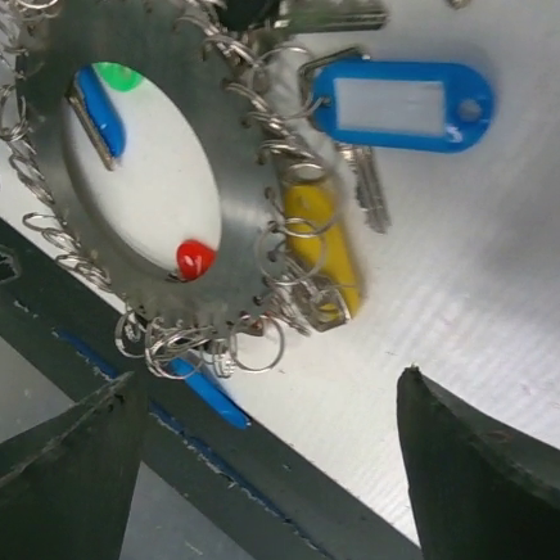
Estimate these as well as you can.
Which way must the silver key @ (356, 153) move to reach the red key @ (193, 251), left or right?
left
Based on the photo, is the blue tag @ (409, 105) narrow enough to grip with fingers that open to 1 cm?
nope
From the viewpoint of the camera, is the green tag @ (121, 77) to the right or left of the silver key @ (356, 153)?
left
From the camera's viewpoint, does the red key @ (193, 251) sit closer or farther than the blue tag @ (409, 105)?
farther
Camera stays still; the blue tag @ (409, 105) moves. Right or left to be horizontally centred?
left
